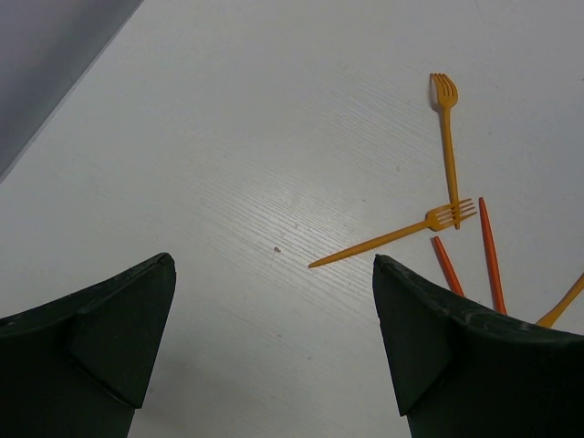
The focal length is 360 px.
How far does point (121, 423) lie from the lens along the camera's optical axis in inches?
4.04

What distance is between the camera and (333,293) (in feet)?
1.115

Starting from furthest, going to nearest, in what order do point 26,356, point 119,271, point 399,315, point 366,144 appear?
point 366,144, point 119,271, point 399,315, point 26,356

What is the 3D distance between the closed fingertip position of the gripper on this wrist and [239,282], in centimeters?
19.0

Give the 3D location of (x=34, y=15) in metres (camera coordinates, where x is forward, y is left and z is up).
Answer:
(0.332, 0.235, 0.194)

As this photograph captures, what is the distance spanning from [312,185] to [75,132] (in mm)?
234

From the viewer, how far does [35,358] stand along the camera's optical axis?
0.068 metres

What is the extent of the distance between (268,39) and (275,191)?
0.553ft

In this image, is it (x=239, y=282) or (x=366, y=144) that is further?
(x=366, y=144)

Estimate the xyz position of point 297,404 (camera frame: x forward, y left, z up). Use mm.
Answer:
(318, -11, -163)

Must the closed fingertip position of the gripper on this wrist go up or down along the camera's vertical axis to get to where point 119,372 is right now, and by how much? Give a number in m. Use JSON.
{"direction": "down", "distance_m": 0.026}

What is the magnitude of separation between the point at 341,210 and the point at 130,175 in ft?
0.678

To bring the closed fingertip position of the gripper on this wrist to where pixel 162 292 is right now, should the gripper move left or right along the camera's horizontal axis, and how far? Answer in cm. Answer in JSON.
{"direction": "left", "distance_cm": 4.1}

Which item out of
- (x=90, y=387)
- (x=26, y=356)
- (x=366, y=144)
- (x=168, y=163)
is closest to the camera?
(x=26, y=356)

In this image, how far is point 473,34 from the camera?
1.361 ft

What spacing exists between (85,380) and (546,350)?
0.093m

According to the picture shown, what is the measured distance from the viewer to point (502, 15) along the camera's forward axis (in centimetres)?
42.5

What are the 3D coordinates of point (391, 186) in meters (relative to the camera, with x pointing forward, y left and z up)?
(0.367, -0.110, 0.037)

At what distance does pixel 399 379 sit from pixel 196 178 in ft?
0.908

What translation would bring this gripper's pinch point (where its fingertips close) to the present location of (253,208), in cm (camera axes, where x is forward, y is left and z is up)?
(19.6, 2.5, 3.0)

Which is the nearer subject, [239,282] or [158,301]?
[158,301]

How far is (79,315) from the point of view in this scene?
0.083 m

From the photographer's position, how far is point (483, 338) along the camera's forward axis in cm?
6.5

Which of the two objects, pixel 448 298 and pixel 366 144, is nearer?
pixel 448 298

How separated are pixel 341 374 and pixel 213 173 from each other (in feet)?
0.734

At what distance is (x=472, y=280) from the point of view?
0.359 meters

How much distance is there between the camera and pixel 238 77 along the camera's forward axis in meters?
0.370
